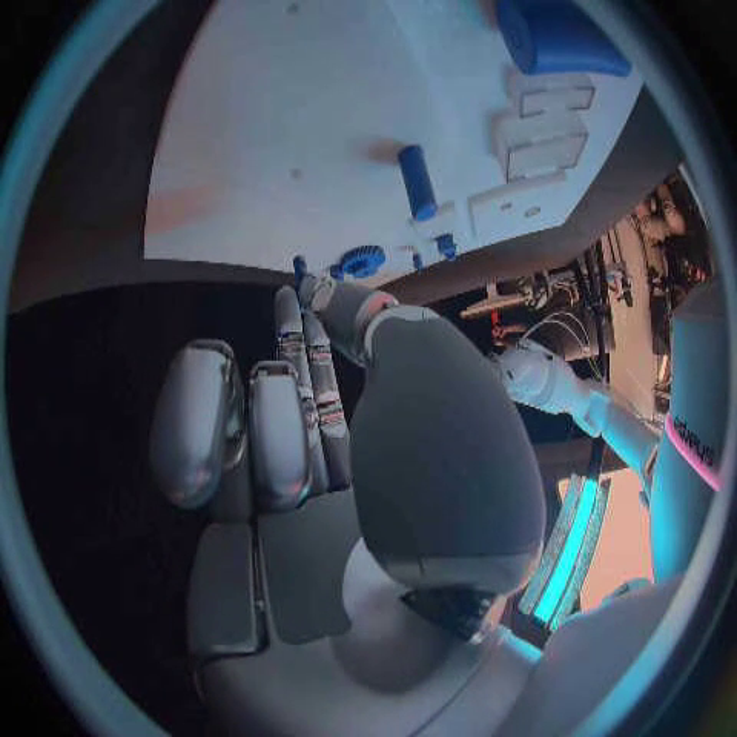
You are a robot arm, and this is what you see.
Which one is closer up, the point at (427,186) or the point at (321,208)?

point at (427,186)

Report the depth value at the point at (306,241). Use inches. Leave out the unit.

7.8

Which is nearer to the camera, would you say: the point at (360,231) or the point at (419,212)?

point at (419,212)

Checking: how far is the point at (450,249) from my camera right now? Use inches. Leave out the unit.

9.1

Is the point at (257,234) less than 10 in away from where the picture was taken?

yes

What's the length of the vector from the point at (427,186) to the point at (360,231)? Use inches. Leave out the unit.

4.5

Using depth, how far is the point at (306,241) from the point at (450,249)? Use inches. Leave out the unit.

6.9

